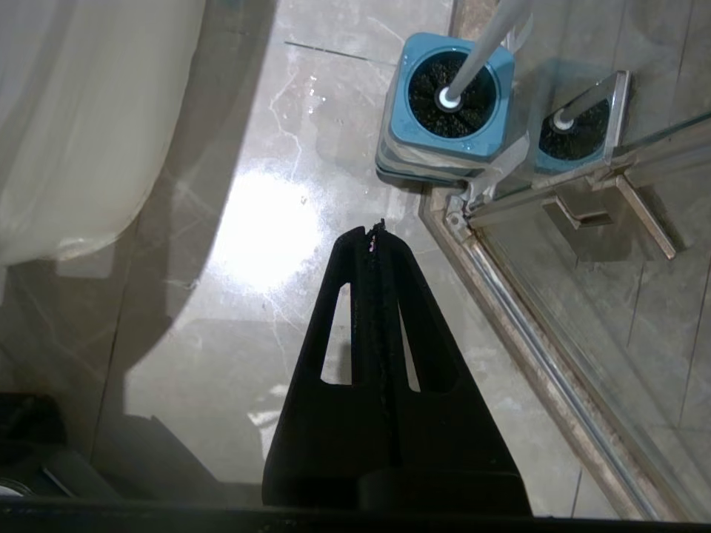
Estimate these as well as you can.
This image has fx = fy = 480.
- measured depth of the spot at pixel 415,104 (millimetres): 438
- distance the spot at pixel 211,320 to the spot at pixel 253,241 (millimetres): 108
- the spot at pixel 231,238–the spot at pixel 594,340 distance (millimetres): 429
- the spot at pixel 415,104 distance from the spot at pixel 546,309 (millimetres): 281
